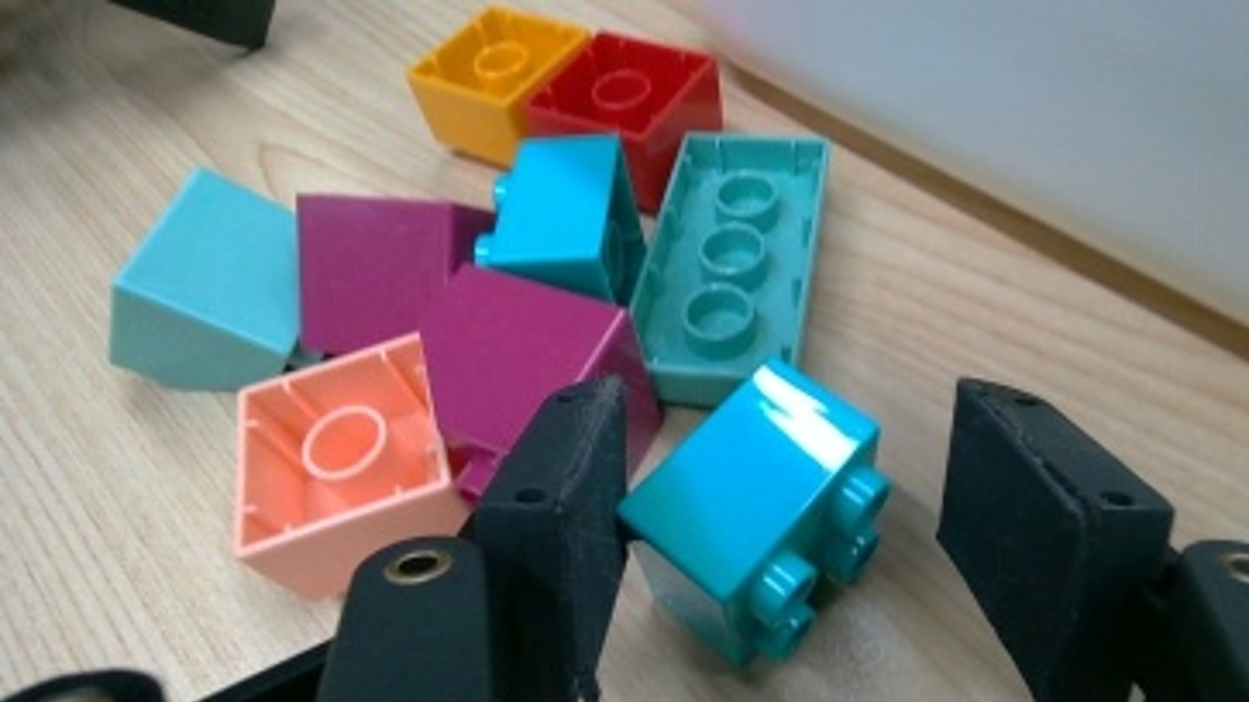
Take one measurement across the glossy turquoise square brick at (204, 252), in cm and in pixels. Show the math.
Real span ≈ 4.2 cm
Endpoints: (204, 170), (204, 387)
Apparent span = 387 - 170 = 217 px
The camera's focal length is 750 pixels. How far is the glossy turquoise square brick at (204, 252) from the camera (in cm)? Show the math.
Depth = focal length × real span / apparent span = 750 × 4.2 / 217 = 14.5 cm
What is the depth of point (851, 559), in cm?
11.1
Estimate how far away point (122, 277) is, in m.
0.128
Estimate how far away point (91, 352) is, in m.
0.162
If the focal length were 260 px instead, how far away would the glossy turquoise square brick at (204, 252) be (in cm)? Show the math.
Depth = focal length × real span / apparent span = 260 × 4.2 / 217 = 5.0 cm
